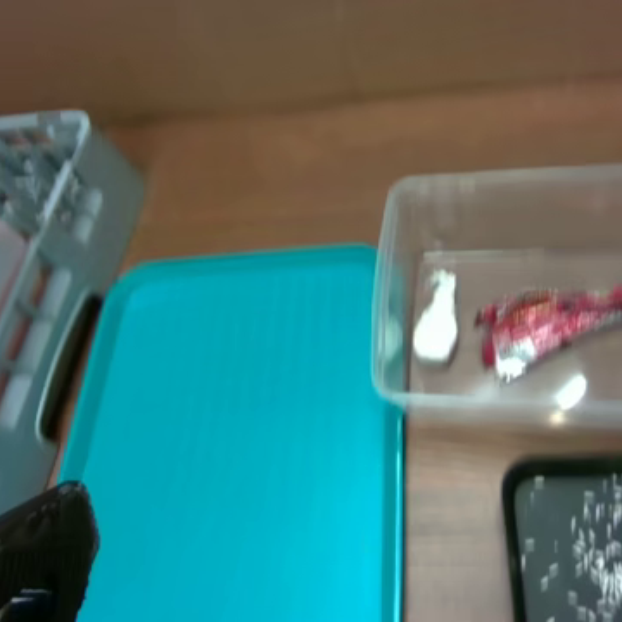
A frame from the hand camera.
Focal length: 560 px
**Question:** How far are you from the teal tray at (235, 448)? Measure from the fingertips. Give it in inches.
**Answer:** 16.2in

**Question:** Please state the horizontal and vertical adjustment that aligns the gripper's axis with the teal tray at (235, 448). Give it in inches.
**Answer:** left 4.3in; down 9.4in

